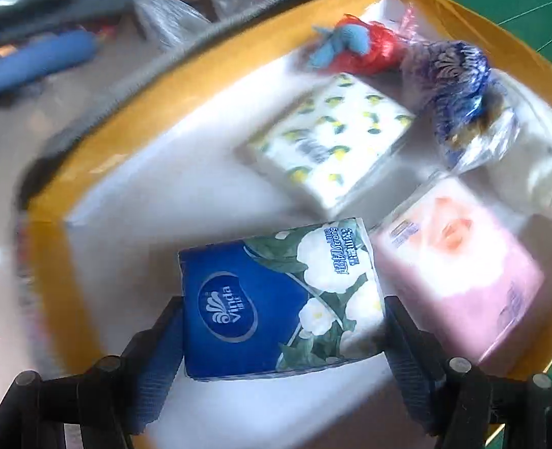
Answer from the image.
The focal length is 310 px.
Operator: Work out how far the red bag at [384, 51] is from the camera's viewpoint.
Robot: 15.9cm
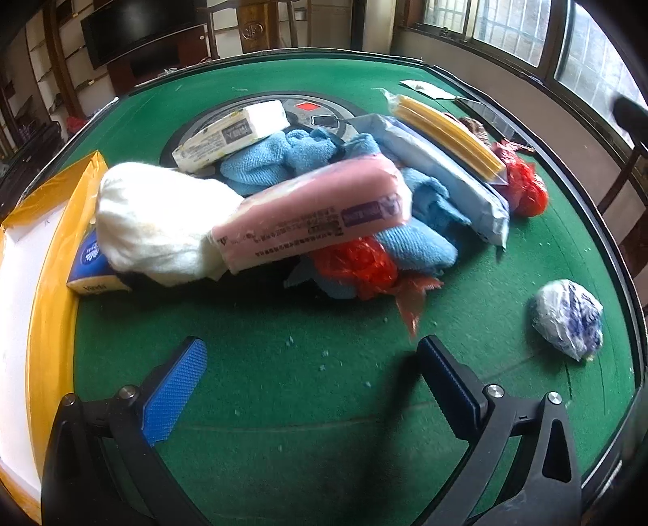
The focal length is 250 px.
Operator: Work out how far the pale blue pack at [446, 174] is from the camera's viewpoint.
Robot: 10.6cm
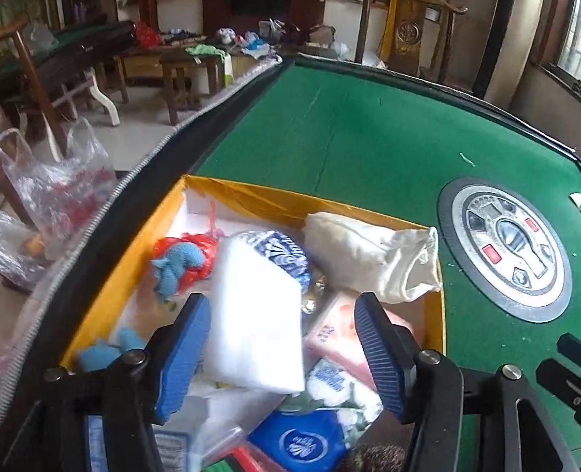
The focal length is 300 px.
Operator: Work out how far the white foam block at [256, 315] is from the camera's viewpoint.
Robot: 15.5cm
